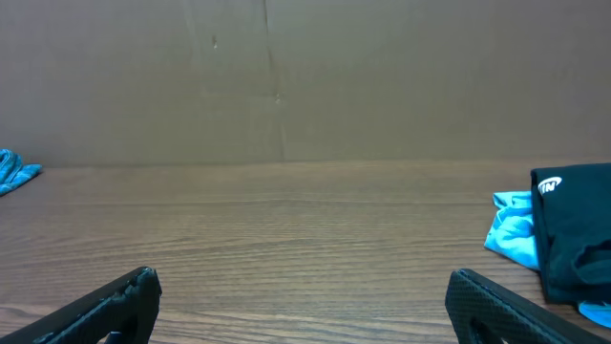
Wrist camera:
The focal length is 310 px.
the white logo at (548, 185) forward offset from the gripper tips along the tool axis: 23.8 centimeters
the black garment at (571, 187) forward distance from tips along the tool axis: 22.4 centimeters
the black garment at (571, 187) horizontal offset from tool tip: 28.9 centimeters right
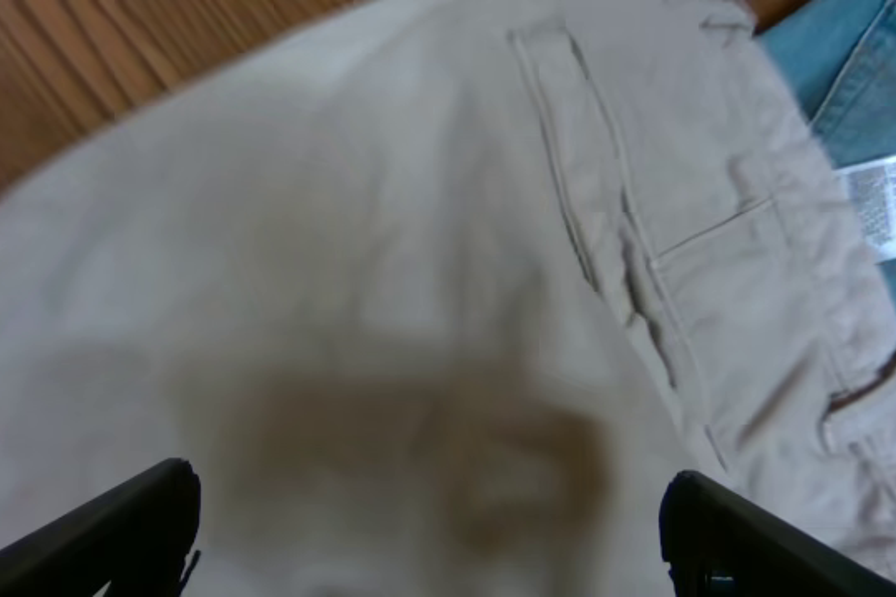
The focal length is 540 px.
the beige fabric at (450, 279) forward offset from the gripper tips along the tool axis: 5.7 centimeters
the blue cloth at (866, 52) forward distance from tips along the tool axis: 16.7 centimeters
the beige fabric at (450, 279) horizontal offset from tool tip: 0.5 centimeters right
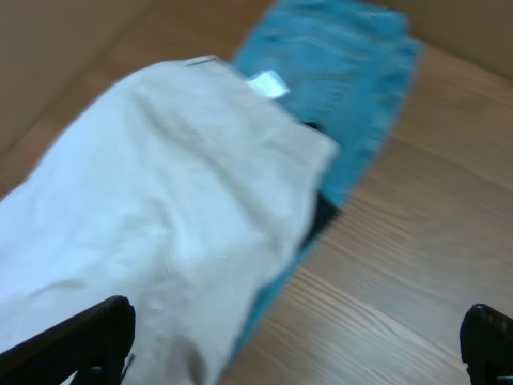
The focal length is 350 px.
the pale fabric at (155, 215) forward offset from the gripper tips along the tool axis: 21.6 centimeters
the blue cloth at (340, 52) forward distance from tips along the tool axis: 41.6 centimeters
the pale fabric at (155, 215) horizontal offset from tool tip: 13.8 centimeters left
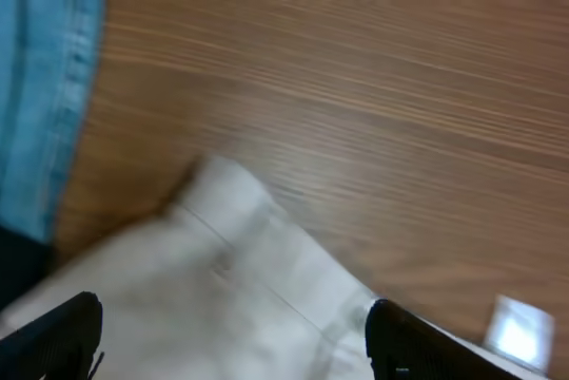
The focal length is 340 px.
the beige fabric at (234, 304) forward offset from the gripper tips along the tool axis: 10.7 centimeters
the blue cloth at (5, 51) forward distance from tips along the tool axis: 14.9 centimeters
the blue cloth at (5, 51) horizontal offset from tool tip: 13.9 centimeters left
